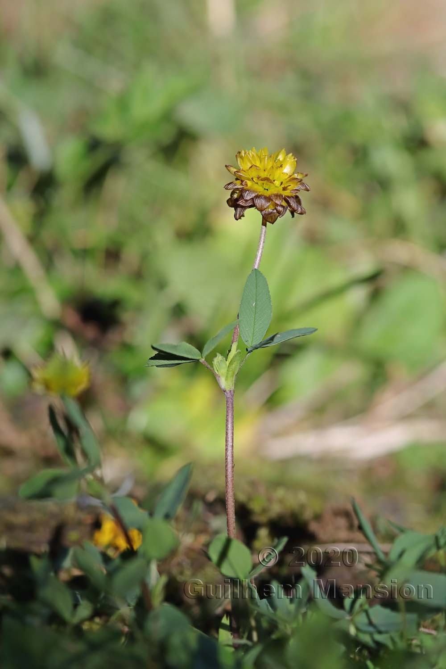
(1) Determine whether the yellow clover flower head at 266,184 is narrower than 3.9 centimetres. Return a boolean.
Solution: True
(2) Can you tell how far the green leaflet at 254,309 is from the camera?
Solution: 17.2 centimetres
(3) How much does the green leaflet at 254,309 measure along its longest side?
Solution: 1.4 centimetres
